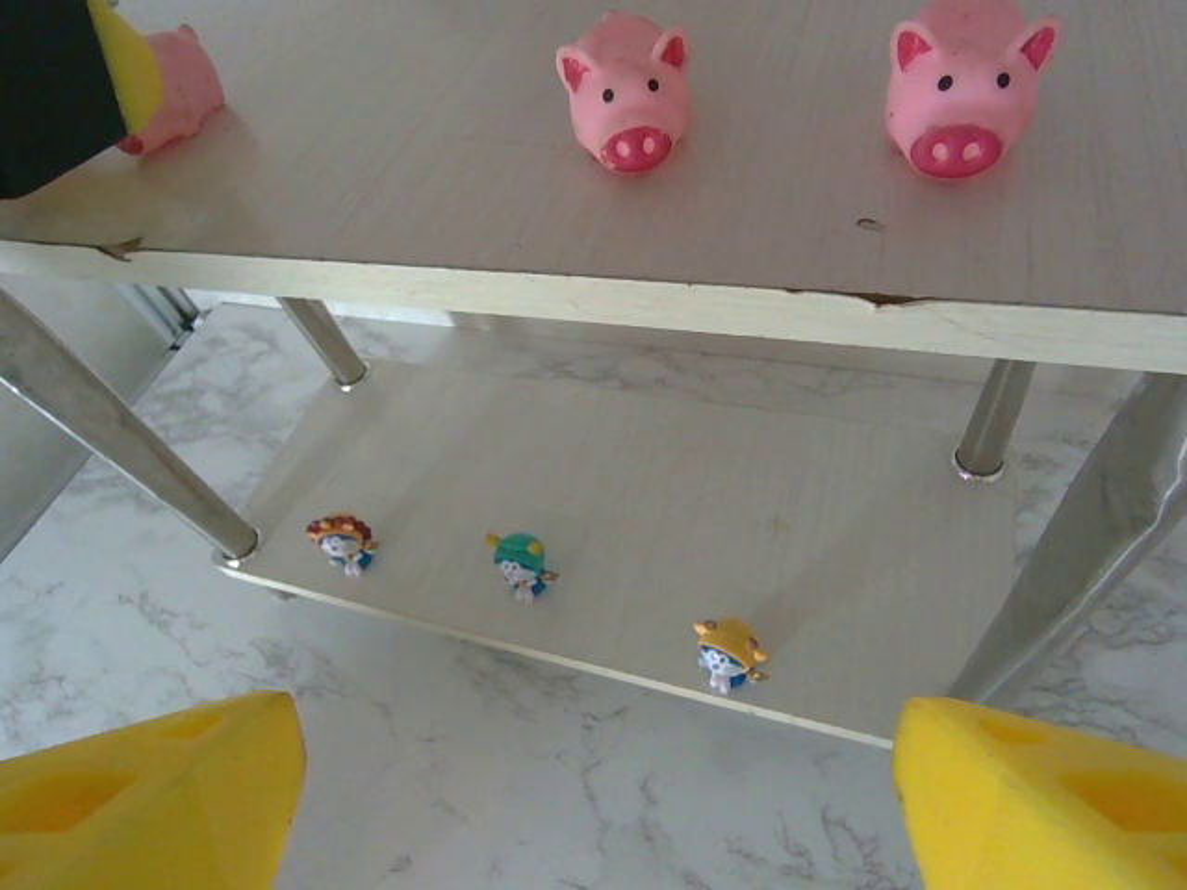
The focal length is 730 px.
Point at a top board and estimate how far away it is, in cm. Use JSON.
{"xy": [394, 158], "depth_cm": 22.2}
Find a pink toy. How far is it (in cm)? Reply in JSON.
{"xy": [624, 82], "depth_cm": 17.7}
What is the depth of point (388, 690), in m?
0.493
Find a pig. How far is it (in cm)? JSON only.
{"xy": [188, 69], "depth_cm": 25.3}
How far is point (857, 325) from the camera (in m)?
0.157
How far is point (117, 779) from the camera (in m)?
0.070
